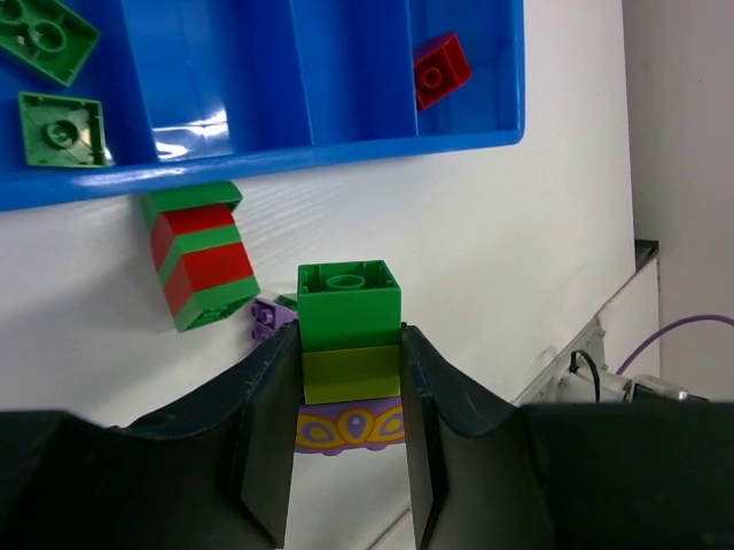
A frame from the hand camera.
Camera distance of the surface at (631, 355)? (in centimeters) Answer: 72.7 centimeters
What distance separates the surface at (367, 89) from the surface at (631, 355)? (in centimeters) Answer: 64.6 centimeters
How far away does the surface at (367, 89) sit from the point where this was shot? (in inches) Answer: 12.6 inches
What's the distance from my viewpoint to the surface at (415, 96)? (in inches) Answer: 12.8 inches
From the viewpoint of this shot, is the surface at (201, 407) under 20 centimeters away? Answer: yes
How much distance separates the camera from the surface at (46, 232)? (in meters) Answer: 0.229 meters
